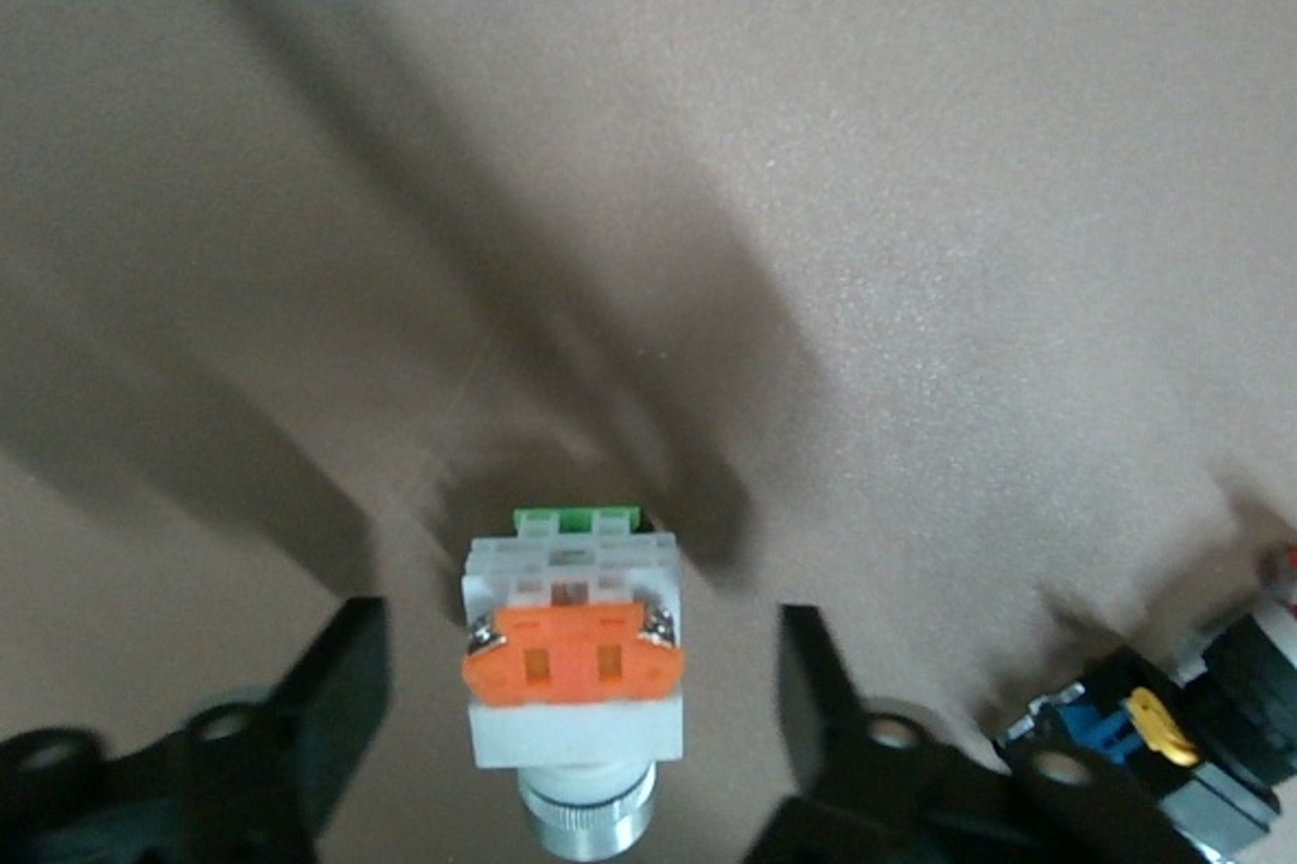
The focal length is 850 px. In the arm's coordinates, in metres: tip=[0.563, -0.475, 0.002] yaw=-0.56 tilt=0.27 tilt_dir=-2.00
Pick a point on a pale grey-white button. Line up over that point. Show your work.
Pale grey-white button: at (574, 668)
Where the gripper would land: (583, 669)
Error right in the picture ≈ -0.001 m
Error up in the picture ≈ 0.018 m
Picture right, in the arm's axes = (cos(yaw), sin(yaw)) = (cos(-0.56), sin(-0.56)) = (0.847, -0.531)
Picture up, in the arm's axes = (-sin(yaw), cos(yaw)) = (0.531, 0.847)
Move = error right × picture right + error up × picture up = -0.001 × (0.847, -0.531) + 0.018 × (0.531, 0.847) = (0.009, 0.016) m
New position = tip + move = (0.563, -0.475) + (0.009, 0.016) = (0.572, -0.459) m
Distance to move = √(0.009² + 0.016²) = 0.018 m
Lined up to begin with (within 0.02 m)? 0.018 < 0.02, so yes
